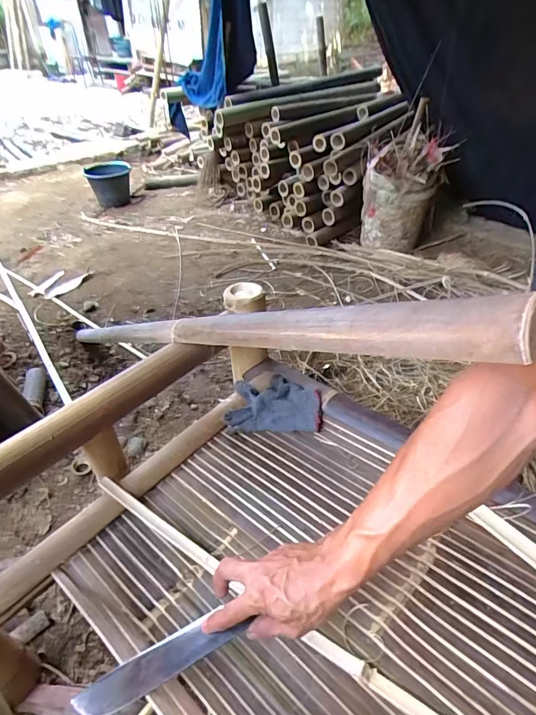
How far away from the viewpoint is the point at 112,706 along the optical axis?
411mm

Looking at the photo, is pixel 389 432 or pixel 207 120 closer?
pixel 389 432

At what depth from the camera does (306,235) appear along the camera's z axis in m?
2.064

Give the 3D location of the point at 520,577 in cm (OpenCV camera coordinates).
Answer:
(31.2, 27.1, 52.4)

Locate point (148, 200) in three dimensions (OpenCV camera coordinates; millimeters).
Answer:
(-731, -960, 2590)

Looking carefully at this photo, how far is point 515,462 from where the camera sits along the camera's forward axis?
0.325m

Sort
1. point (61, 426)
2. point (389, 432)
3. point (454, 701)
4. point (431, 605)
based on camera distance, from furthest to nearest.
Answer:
point (389, 432), point (61, 426), point (431, 605), point (454, 701)

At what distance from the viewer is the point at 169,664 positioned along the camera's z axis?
1.405 ft

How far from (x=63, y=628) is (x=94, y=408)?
49.6 centimetres

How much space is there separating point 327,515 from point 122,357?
1012 millimetres

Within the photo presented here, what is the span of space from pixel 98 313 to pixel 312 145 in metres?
1.203

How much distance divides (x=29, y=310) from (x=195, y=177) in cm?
154.1

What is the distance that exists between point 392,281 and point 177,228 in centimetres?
113.3

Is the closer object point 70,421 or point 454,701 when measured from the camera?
point 454,701

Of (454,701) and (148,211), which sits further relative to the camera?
(148,211)

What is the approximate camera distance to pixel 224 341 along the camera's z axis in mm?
550

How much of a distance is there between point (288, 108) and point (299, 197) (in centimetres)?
49.4

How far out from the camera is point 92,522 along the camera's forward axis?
0.614m

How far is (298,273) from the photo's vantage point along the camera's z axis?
1864 mm

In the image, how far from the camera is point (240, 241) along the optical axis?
2.097m

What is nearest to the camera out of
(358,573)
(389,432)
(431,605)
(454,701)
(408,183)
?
(358,573)

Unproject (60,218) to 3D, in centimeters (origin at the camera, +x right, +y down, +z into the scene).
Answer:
(-114.1, -76.6, 233.5)

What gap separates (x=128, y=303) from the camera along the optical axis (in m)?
1.659
